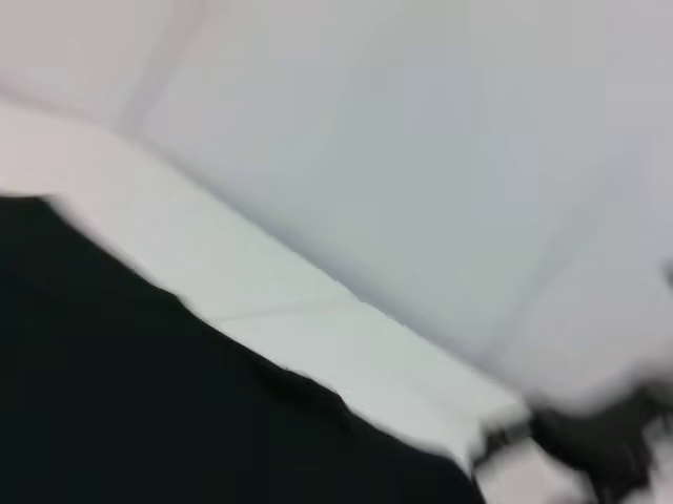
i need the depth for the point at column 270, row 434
49.4 cm
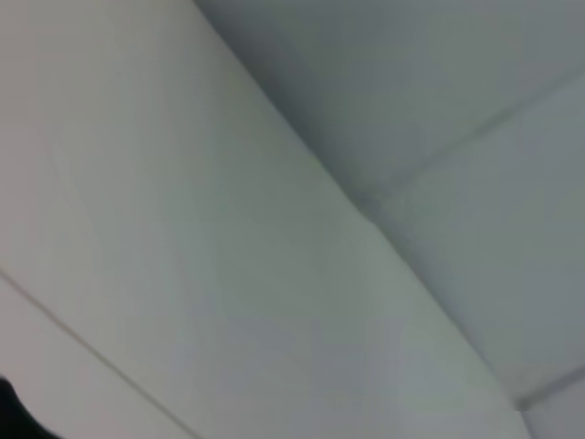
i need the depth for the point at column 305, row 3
96.7 cm
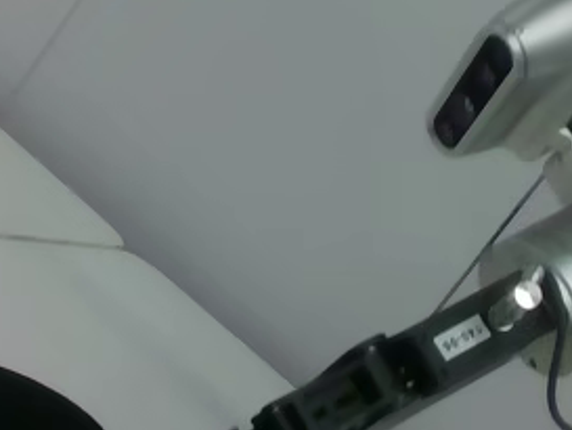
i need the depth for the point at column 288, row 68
95.4 cm
